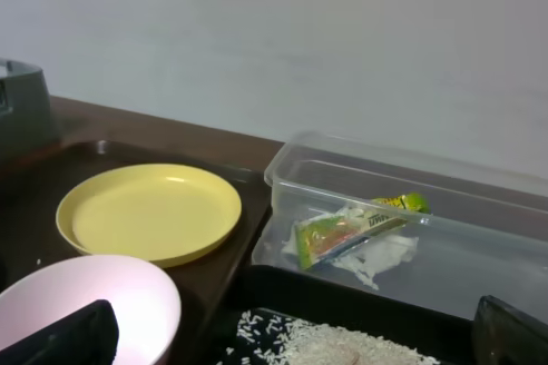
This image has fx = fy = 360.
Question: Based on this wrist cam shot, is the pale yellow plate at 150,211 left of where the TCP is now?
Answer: Yes.

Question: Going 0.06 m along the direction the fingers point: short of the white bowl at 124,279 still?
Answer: Yes.

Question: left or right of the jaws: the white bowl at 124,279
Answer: left

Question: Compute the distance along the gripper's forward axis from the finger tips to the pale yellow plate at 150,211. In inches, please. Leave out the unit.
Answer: 11

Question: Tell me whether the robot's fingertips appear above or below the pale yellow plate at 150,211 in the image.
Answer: Below.

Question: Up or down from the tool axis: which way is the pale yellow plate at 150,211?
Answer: down

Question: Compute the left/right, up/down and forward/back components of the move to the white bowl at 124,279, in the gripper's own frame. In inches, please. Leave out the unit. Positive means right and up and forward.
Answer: [-5, -4, 6]

